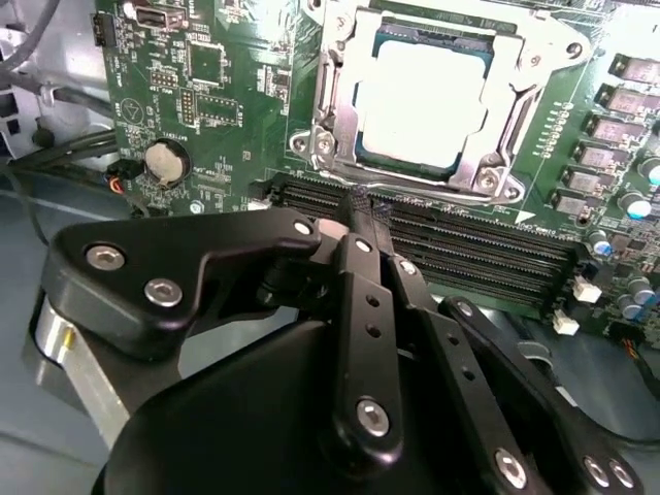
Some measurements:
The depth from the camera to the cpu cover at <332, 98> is 0.164 m.
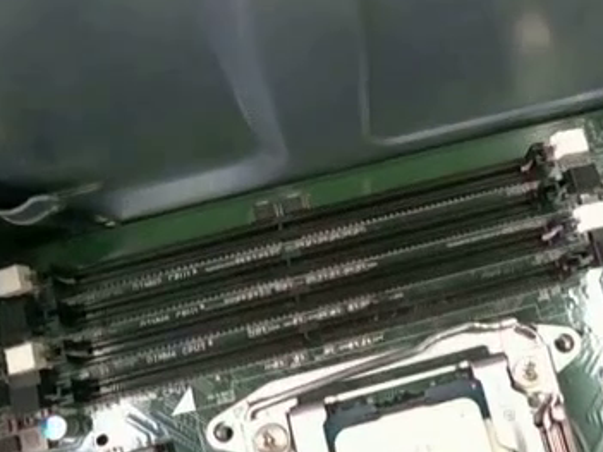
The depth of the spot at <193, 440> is 0.181 m.
